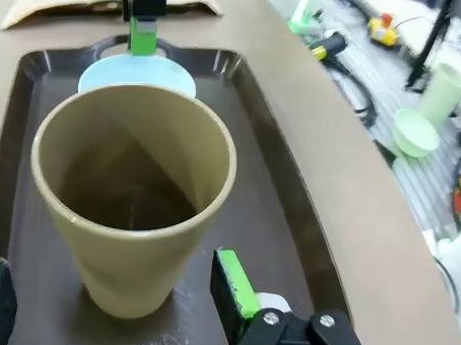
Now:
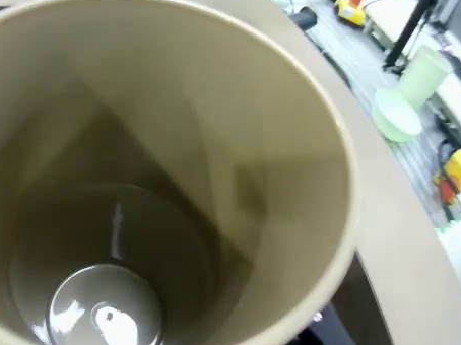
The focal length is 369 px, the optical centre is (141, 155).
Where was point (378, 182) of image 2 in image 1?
[367, 191]
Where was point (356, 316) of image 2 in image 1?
[323, 294]
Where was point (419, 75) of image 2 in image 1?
[436, 93]
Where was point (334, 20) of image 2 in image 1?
[367, 42]
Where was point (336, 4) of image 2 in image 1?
[369, 26]
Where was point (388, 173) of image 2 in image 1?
[379, 183]
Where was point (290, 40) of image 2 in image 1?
[304, 68]
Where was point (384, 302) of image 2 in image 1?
[357, 289]
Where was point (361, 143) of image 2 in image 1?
[356, 158]
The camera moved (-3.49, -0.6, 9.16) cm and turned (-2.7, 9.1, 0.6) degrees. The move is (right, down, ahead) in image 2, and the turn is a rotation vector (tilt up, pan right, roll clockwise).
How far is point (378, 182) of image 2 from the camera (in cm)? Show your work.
Match in image 1: (367, 191)
Lens distortion: too large to triangulate
Depth by eye ≈ 30.2 cm
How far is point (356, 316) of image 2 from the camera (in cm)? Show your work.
Match in image 1: (323, 294)
Lens distortion: too large to triangulate
Depth by eye ≈ 19.8 cm
